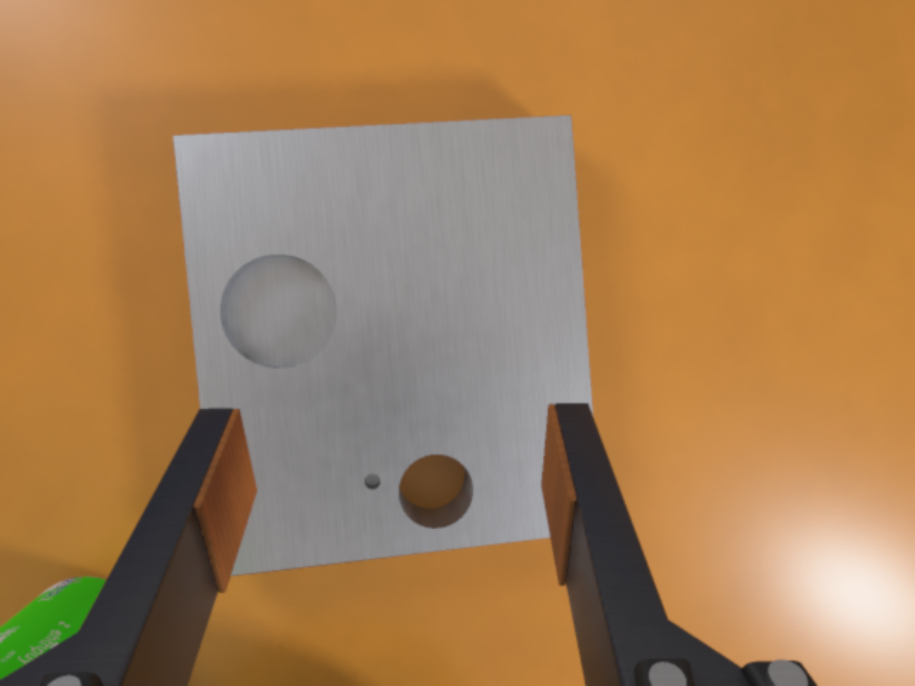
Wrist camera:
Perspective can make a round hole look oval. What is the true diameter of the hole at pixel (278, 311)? approx. 0.05 metres
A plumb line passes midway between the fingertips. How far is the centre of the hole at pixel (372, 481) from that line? approx. 0.04 metres
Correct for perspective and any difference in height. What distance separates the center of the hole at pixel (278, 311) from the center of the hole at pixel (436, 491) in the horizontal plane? approx. 0.10 metres
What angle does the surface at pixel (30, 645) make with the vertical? approx. 0°
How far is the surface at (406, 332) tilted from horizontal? approx. 0°
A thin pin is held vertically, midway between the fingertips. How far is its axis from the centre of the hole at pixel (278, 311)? approx. 0.05 metres
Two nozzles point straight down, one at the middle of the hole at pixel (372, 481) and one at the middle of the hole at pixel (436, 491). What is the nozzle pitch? approx. 0.03 metres
